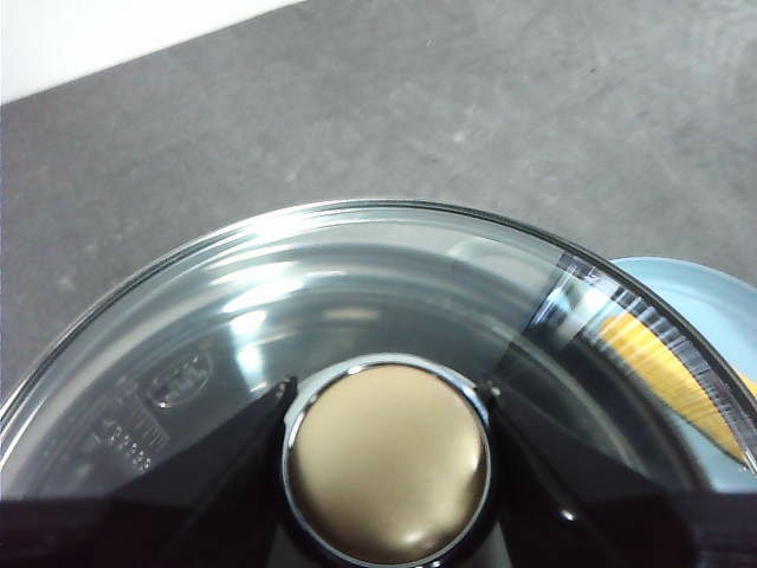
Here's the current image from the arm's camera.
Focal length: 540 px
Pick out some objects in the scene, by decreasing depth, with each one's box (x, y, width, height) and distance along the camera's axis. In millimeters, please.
1. light blue plate: [614, 257, 143, 124]; 374 mm
2. yellow food item: [601, 314, 144, 148]; 169 mm

